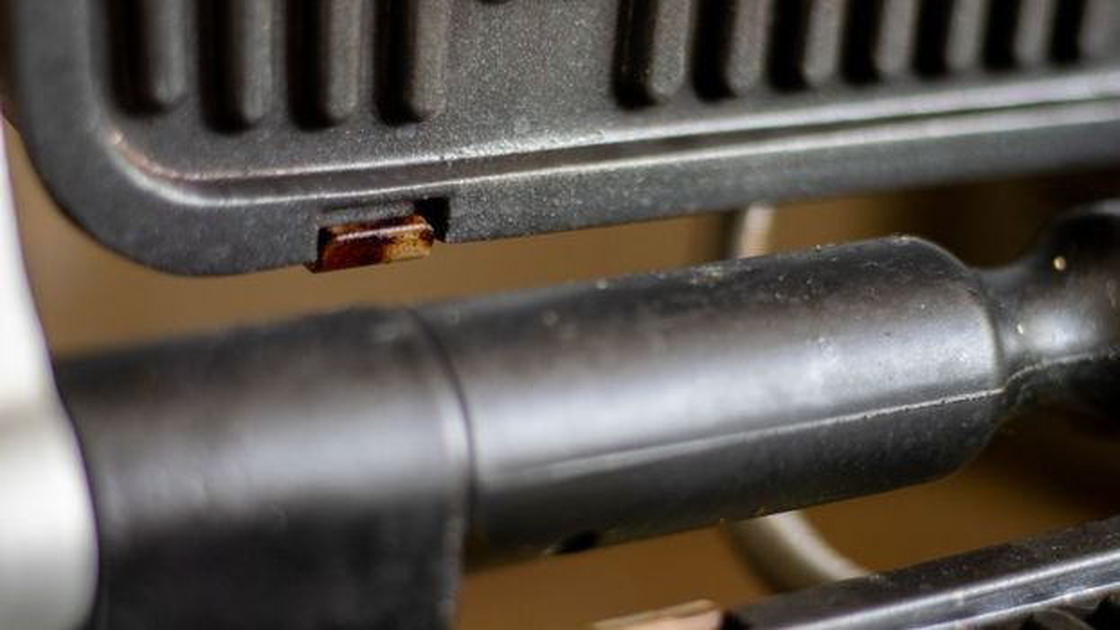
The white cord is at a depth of 0.35 m.
